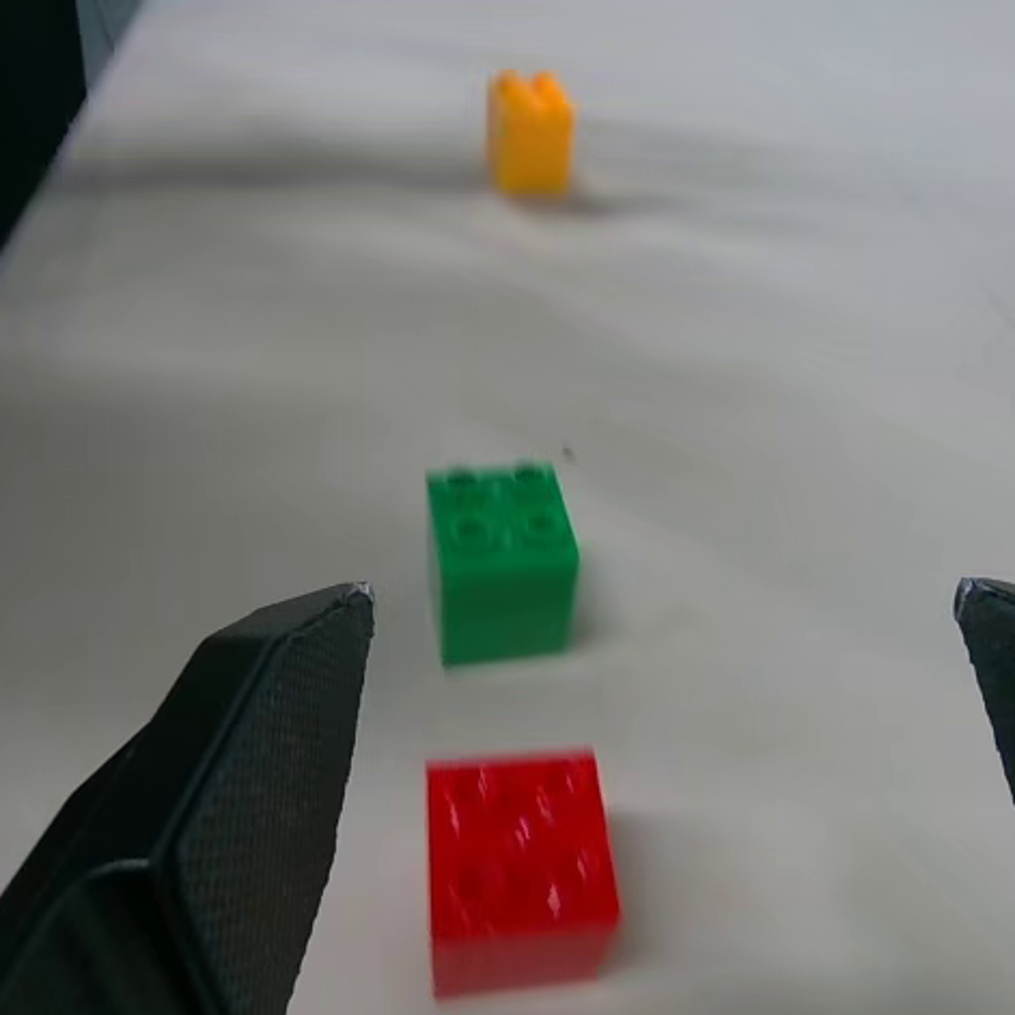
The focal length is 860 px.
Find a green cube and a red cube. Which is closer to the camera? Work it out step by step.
Green cube: at (503, 559), depth: about 18.7 cm
Red cube: at (520, 869), depth: about 14.0 cm
Comparison: 14.0 < 18.7
Answer: red cube
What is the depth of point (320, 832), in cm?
8.1
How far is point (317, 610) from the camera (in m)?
0.087
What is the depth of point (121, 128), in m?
0.367
